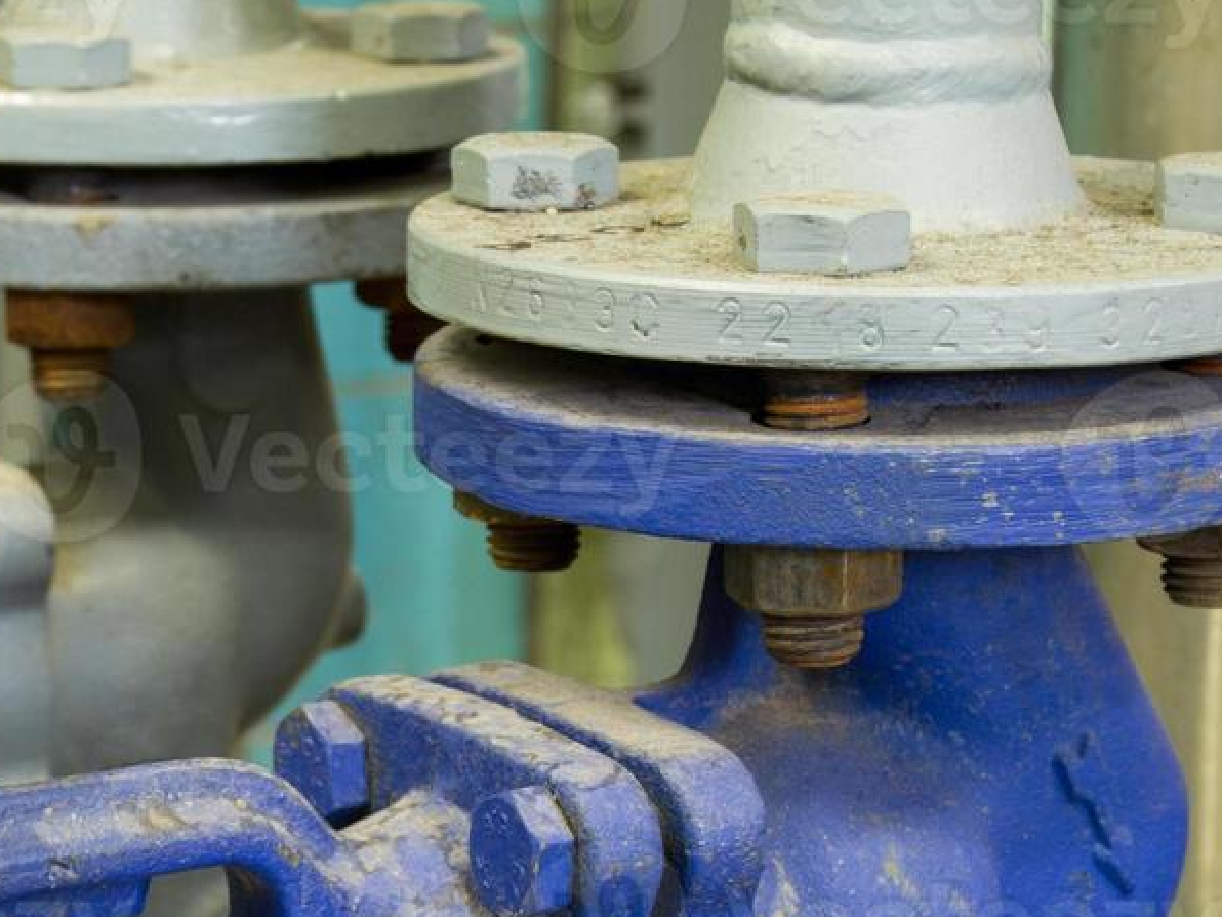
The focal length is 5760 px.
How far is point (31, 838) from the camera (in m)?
0.948
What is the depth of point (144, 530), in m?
1.239
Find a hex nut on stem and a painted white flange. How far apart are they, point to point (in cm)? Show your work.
Hex nut on stem: at (812, 597), depth ≈ 97.7 cm
Painted white flange: at (878, 314), depth ≈ 94.2 cm
Difference across the image ≈ 4.5 cm
Depth difference = 97.7 - 94.2 = 3.5 cm
Total distance = sqrt(difference across the image^2 + depth difference^2) = sqrt(4.5^2 + 3.5^2) = 5.7 cm
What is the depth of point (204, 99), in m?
1.166
